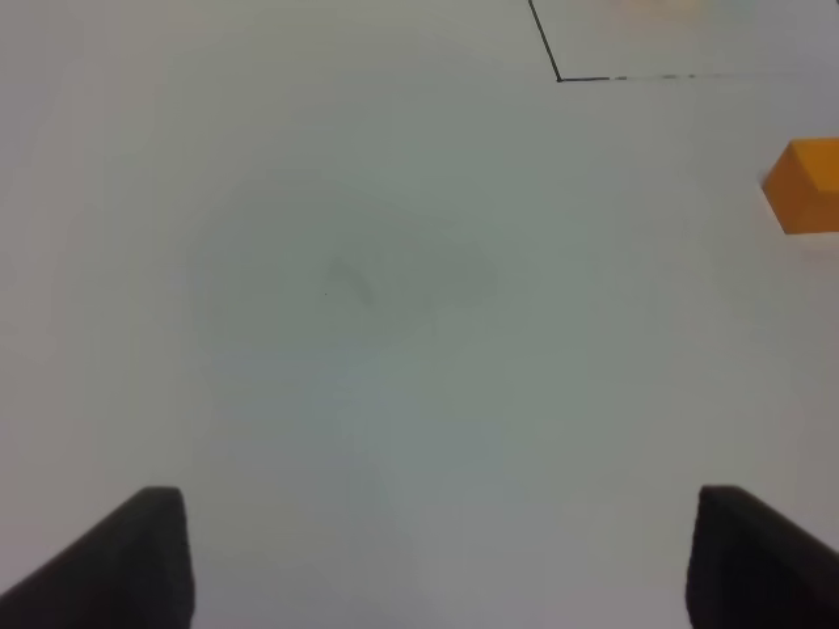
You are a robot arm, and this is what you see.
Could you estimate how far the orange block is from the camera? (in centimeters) 43.4
